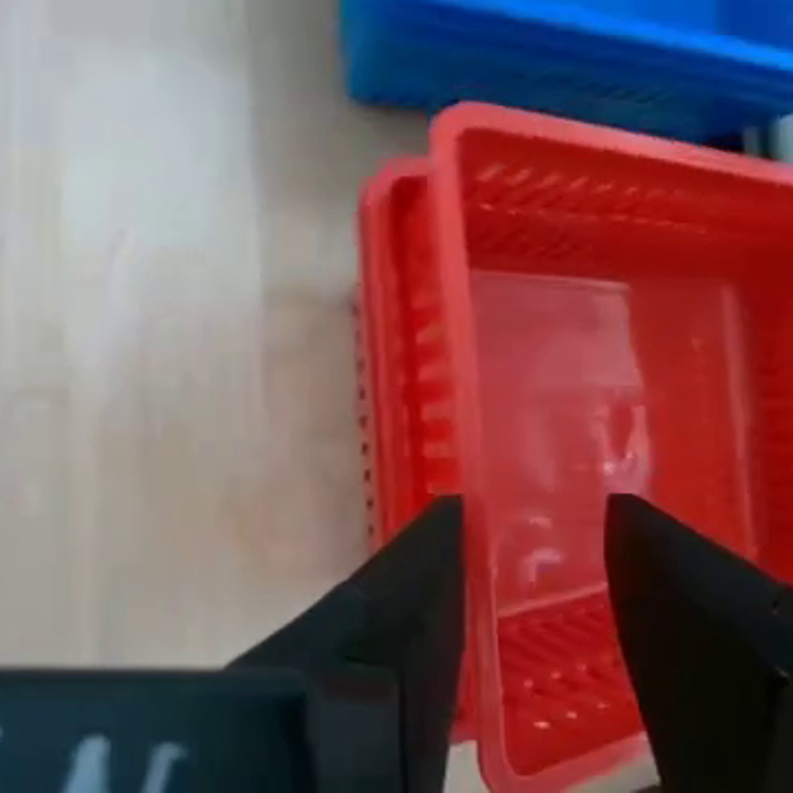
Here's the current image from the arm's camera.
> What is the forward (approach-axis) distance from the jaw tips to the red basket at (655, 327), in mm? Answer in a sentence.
Looking down the gripper's axis, the fingertips are behind the red basket at (655, 327) by 117 millimeters.
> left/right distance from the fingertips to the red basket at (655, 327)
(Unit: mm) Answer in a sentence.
The left-right offset of the red basket at (655, 327) with respect to the end effector is 47 millimeters right.
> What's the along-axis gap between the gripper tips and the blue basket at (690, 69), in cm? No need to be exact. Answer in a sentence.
Depth-wise, along the approach, the blue basket at (690, 69) lies in front of the fingers by 9 centimeters.
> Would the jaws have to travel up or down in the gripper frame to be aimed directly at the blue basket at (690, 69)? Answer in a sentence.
In the end effector's frame, pointing straight at the blue basket at (690, 69) requires the gripper to move up.
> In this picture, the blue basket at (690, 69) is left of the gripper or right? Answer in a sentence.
With the gripper as reference, the blue basket at (690, 69) sits to the right.
